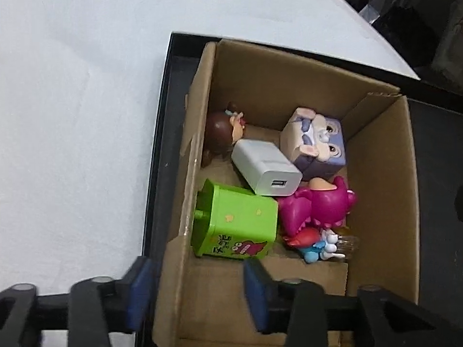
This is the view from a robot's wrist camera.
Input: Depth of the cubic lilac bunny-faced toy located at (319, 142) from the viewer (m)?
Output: Around 0.267 m.
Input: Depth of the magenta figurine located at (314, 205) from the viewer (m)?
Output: Around 0.261 m.
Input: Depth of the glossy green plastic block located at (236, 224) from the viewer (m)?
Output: Around 0.231 m.
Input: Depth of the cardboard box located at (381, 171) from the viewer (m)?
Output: Around 0.258 m.
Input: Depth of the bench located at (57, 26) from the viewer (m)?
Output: Around 0.328 m.
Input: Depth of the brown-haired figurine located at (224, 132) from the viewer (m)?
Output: Around 0.263 m.
